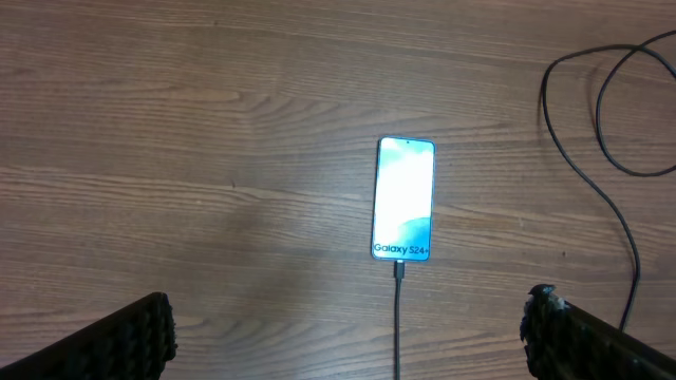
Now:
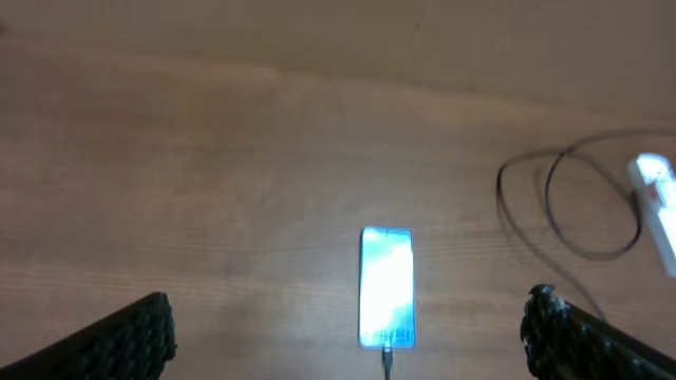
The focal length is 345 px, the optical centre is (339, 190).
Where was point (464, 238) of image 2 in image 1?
[494, 147]
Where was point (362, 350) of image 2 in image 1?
[374, 261]
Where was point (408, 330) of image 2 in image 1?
[422, 247]
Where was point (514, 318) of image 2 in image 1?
[536, 234]
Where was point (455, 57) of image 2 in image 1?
out of view
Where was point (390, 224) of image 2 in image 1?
[411, 129]
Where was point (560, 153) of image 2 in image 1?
[632, 48]
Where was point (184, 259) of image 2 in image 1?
[185, 163]
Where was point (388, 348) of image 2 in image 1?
[400, 260]
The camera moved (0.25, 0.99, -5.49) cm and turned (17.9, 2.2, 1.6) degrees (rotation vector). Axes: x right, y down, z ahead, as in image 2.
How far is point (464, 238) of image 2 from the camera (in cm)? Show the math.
Match in image 1: (494, 147)
Lens distortion: small
With the camera's turn undone = (494, 147) rotated by (-17.9, -2.2, -1.6) degrees = (480, 251)
Parallax in x = 480 − 464 = 16 px
Pixels from centre = 480 − 339 = 141 px
Depth = (focal length × move right − pixels from centre × move ahead) / parallax = (345 × 0.25 − 141 × (-5.49)) / 16 = (86.25 − (-774.09)) / 16 = 860.34 / 16 = 53.8 cm
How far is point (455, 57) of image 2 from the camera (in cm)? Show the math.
Match in image 1: out of view, so can't triangulate
Depth ≈ 58.9 cm
